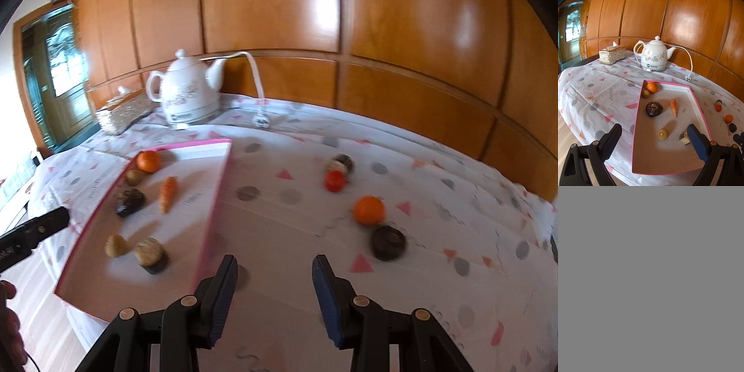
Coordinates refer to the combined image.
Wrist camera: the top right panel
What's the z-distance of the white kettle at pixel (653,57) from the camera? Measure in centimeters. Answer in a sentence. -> The white kettle at pixel (653,57) lies at roughly 41.8 cm from the camera.
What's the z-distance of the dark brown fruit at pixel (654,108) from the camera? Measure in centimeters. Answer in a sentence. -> The dark brown fruit at pixel (654,108) lies at roughly 22.6 cm from the camera.
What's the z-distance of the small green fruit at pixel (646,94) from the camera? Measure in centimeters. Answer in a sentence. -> The small green fruit at pixel (646,94) lies at roughly 27.8 cm from the camera.
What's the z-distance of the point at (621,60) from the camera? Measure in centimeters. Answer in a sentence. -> The point at (621,60) lies at roughly 55.3 cm from the camera.
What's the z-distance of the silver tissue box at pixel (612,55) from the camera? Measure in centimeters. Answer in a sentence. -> The silver tissue box at pixel (612,55) lies at roughly 47.1 cm from the camera.
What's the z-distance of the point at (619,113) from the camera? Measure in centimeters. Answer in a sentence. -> The point at (619,113) lies at roughly 22.8 cm from the camera.
